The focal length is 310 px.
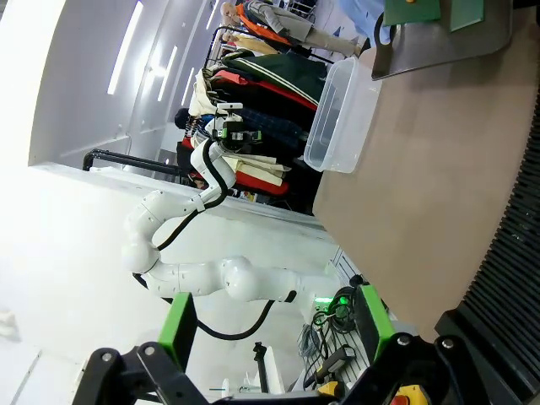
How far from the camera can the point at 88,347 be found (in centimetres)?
218.4

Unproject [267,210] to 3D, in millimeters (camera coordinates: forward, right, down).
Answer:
(2327, -33, -1)

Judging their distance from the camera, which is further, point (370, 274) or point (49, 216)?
point (49, 216)

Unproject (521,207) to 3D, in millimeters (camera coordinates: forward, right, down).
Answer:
(284, 307, -3)

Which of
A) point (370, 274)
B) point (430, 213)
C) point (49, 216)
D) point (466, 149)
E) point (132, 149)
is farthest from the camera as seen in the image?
point (132, 149)

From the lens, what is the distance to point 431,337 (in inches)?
15.83

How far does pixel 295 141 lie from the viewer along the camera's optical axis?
197.1cm

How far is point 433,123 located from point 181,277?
0.794 metres

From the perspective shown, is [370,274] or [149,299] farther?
[149,299]

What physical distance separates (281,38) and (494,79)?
325.1 cm

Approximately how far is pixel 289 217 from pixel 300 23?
215.0 cm

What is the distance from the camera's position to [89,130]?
261.5cm

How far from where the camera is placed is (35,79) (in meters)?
1.482

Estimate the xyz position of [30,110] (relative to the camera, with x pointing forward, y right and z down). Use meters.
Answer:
(1.546, -1.663, -0.689)

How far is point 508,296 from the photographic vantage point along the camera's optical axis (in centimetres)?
27.4

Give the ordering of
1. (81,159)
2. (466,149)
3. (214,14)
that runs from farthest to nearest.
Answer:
1. (214,14)
2. (81,159)
3. (466,149)

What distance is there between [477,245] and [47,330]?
307.9 centimetres

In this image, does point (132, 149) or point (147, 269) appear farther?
point (132, 149)

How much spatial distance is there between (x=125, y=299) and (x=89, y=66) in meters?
2.017

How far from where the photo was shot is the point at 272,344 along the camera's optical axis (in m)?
2.270

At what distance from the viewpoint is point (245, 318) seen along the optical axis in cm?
216.4

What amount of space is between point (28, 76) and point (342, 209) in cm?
218.0

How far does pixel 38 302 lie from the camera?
1.984 metres
